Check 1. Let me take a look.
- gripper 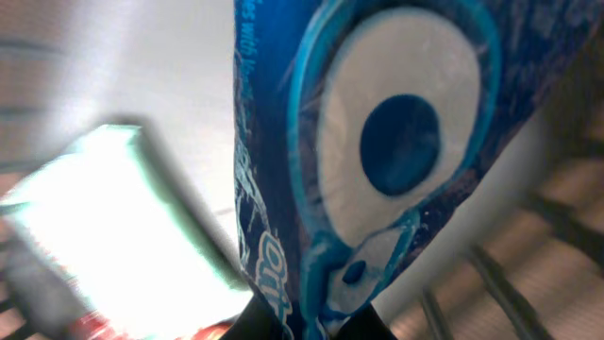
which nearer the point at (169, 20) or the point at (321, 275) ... the point at (321, 275)
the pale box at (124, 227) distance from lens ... 16.7 cm
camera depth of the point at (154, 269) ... 17.5 cm
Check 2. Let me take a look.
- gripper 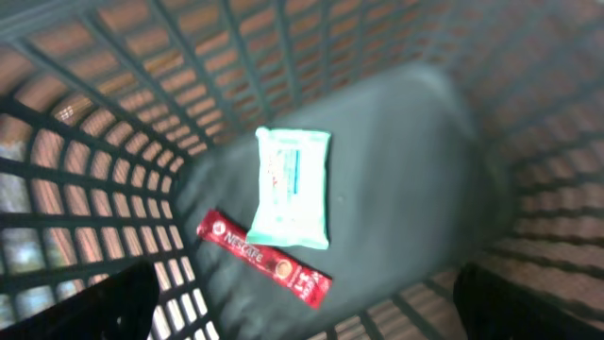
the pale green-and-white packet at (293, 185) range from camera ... 32.8 cm
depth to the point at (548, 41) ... 24.7 cm
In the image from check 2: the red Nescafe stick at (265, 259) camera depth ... 32.7 cm
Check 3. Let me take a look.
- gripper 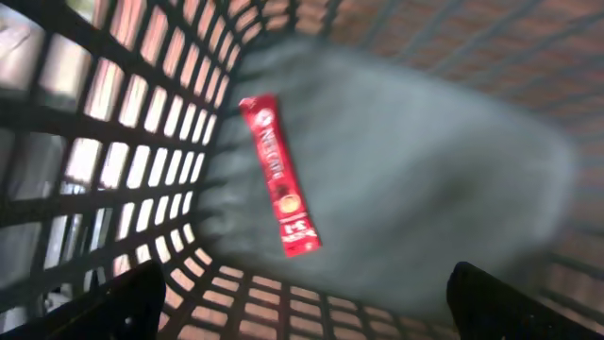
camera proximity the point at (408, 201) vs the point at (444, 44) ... the point at (444, 44)
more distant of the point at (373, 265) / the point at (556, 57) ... the point at (373, 265)
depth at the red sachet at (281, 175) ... 28.8 cm
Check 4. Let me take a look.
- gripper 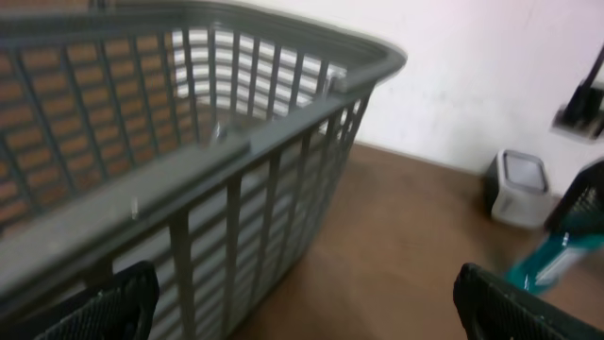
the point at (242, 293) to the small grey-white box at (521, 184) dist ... 51.3 cm
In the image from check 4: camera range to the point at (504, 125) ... 60.2 cm
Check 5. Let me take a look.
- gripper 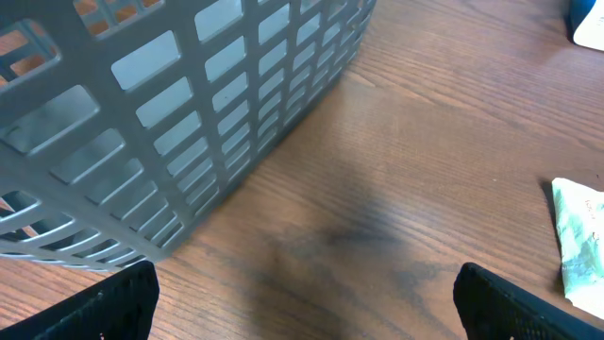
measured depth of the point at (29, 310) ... 23.0 cm
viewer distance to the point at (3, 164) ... 9.3 cm
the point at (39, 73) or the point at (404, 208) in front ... the point at (39, 73)
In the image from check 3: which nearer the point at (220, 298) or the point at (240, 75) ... the point at (220, 298)
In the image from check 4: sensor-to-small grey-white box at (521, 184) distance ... 53.0 cm
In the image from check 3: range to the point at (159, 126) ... 18.8 cm
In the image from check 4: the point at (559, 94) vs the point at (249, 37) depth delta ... 14.9 cm
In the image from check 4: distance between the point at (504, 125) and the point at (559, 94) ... 9.7 cm
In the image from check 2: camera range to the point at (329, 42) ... 27.7 cm
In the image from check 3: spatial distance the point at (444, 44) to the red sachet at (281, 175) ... 17.4 cm
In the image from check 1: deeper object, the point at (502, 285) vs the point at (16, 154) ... the point at (16, 154)
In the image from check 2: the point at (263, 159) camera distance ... 33.1 cm
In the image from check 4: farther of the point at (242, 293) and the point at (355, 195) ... the point at (355, 195)
